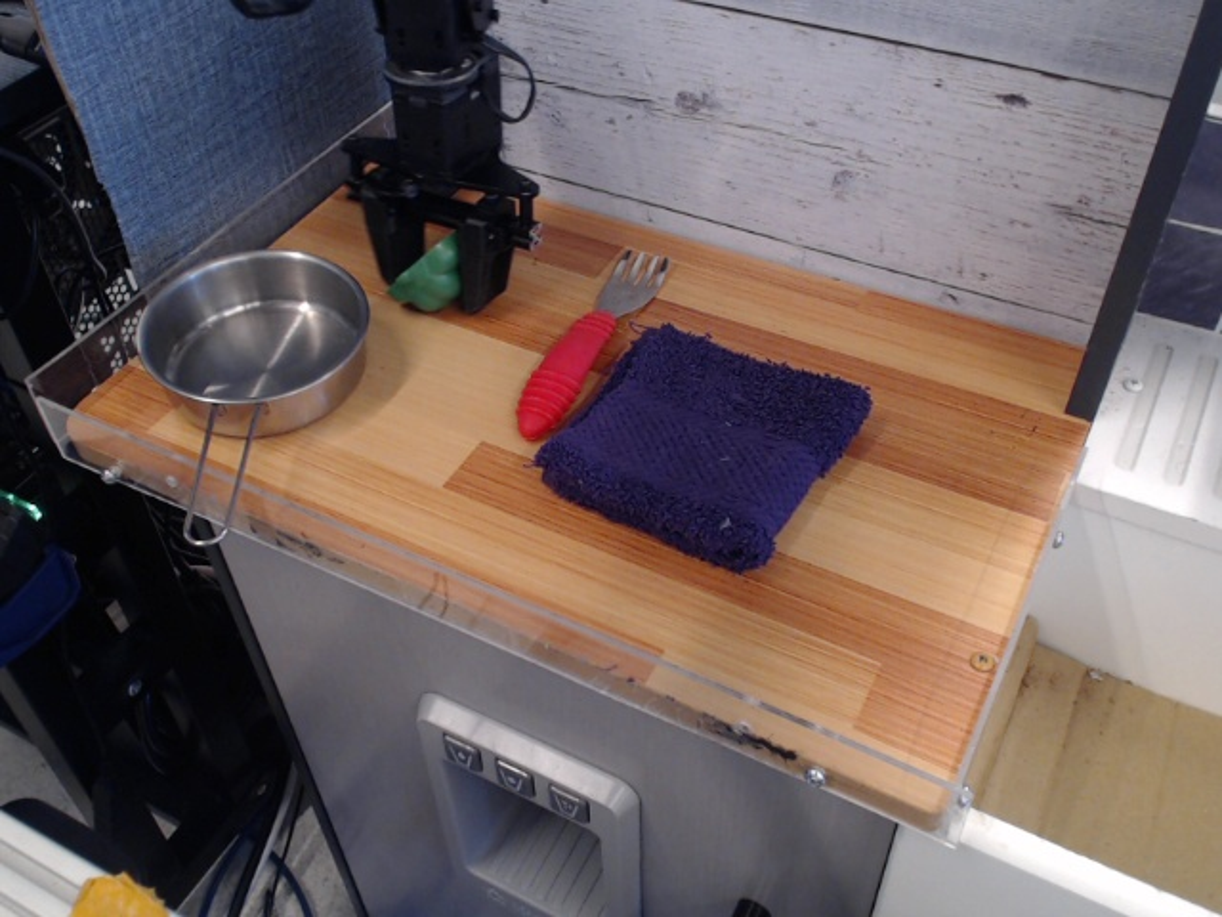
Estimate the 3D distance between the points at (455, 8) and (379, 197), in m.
0.10
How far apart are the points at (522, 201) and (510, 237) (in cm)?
1.9
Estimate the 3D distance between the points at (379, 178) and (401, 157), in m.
0.03
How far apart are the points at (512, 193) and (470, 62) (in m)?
0.06
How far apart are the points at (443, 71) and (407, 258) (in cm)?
10.8
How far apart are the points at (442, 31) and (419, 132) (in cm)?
4.7
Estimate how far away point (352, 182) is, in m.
0.55
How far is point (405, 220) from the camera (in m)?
0.56
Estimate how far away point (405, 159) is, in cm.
52.0
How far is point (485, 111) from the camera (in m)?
0.53
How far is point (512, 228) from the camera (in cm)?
52.1
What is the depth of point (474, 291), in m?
0.54
